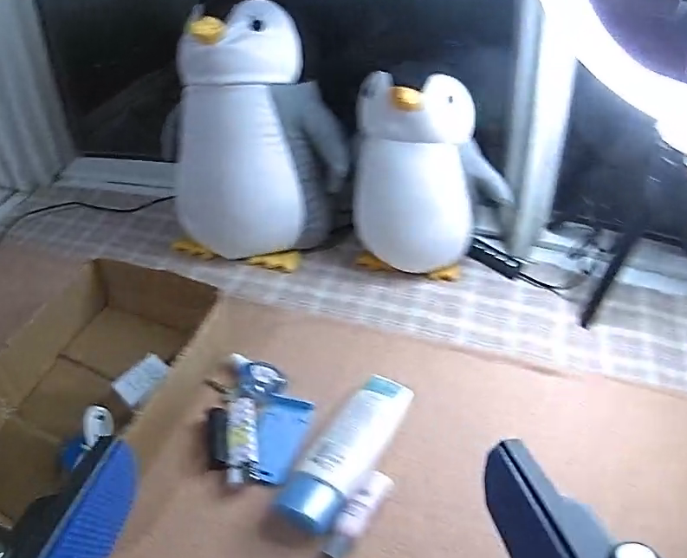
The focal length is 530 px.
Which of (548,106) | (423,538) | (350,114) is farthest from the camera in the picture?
(350,114)

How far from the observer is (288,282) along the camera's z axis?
1.841ft

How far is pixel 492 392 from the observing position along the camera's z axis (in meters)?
0.440

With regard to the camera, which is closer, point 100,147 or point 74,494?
point 74,494

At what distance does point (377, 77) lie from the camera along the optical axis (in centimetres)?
47.1

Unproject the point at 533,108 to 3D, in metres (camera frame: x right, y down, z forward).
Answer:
(0.184, -0.164, 0.476)

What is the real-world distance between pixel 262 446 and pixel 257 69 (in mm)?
335

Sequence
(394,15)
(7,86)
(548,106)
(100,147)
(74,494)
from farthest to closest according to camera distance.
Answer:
(100,147)
(7,86)
(394,15)
(548,106)
(74,494)

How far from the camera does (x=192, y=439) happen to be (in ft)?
1.345

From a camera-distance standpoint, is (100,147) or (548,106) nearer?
(548,106)

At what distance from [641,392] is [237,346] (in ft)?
1.245

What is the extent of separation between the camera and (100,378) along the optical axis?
17.94 inches

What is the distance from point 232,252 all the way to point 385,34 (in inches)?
11.32

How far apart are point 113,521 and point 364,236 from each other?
467mm

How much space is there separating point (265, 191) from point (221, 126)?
7.9 cm

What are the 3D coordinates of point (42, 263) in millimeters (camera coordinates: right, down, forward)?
(-377, -22, 600)

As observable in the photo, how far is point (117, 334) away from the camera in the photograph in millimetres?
495

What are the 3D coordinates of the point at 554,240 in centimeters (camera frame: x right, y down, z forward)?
(24.2, -4.5, 57.9)

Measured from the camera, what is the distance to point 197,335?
41.2 cm

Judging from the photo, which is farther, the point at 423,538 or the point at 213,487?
the point at 213,487

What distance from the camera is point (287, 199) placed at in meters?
0.536

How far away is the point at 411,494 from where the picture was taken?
0.372 m

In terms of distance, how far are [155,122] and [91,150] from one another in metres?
0.154
